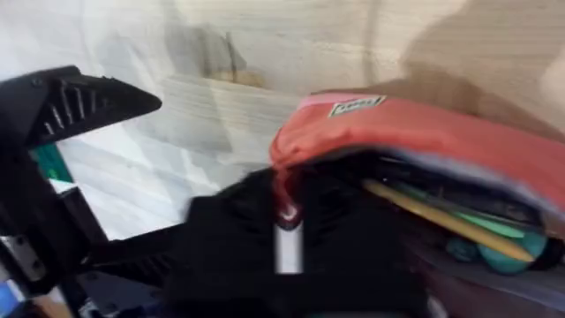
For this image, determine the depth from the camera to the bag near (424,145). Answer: 6.7 in
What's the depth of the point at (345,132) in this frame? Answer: 7.8 in
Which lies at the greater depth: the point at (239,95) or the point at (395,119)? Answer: The point at (239,95)
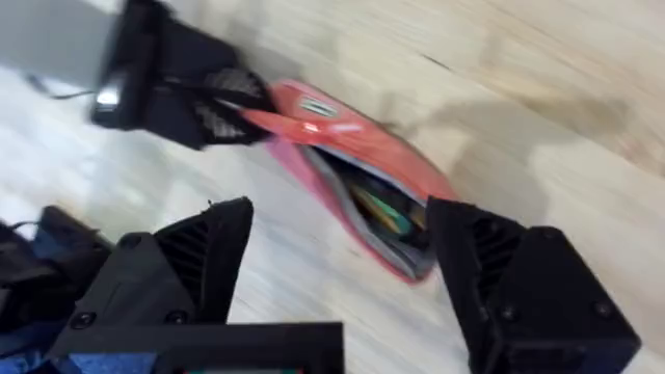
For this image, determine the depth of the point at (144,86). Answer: 10.8 in
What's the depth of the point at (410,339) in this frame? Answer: 16.0 in
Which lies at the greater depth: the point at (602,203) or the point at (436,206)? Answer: The point at (602,203)
